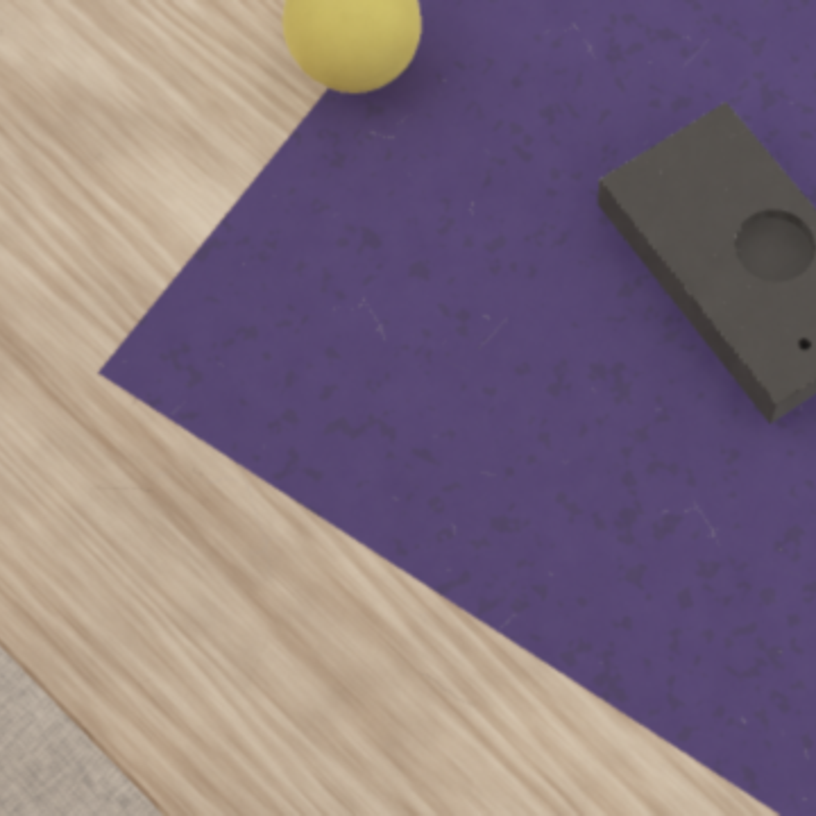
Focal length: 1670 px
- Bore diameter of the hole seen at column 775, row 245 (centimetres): 3.2 centimeters
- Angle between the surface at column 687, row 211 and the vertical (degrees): 90°
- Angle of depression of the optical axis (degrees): 69°
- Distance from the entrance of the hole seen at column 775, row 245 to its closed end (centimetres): 0.7 centimeters
